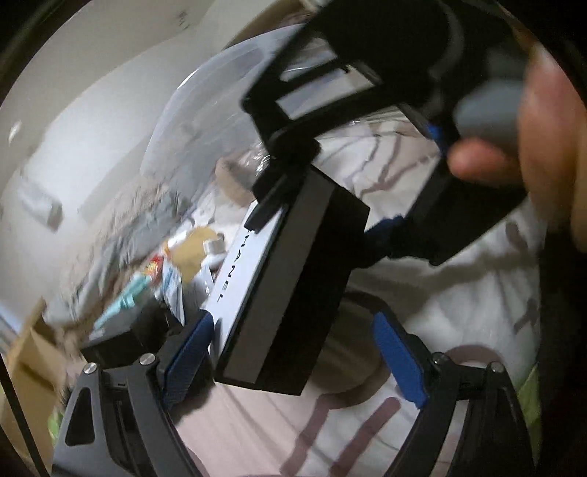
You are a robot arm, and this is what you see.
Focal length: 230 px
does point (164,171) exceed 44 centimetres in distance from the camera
No.
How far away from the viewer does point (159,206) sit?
70.8 centimetres, roughly.
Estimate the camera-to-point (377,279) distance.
Roughly 15.7 centimetres.
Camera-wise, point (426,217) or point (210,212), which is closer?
Point (426,217) is the nearer one.
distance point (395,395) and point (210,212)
49.5 centimetres
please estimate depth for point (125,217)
Roughly 66.4 centimetres from the viewpoint.
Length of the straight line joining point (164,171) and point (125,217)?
approx 53.7 centimetres
